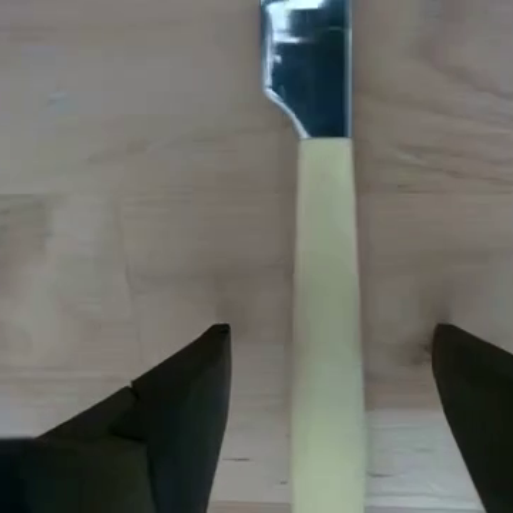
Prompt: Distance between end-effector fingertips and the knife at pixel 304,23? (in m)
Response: approximately 0.068m

